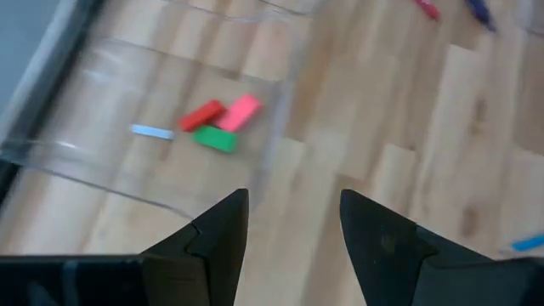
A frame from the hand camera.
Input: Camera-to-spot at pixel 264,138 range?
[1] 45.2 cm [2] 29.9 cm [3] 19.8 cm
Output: 2
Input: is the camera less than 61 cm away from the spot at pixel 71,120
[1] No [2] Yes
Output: 2
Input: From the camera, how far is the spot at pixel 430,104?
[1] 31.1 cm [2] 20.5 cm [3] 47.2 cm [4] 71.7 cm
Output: 1
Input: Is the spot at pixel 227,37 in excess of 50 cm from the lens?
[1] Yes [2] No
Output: 2
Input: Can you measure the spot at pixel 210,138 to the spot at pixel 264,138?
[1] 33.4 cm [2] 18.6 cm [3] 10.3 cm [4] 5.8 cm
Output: 4
